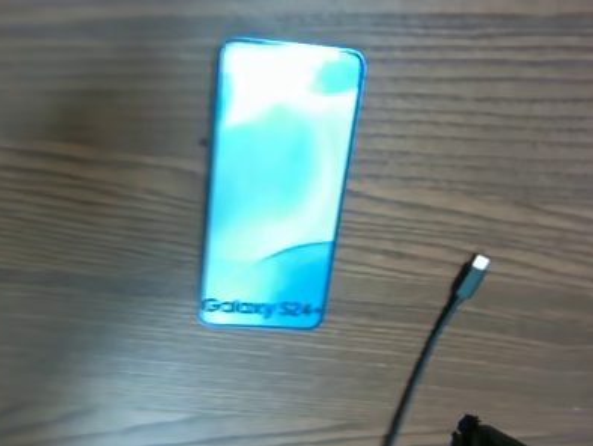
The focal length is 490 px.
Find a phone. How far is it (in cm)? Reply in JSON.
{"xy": [291, 83], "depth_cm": 25.0}
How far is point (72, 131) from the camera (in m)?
0.257
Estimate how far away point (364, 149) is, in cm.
27.3
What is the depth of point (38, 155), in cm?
26.0
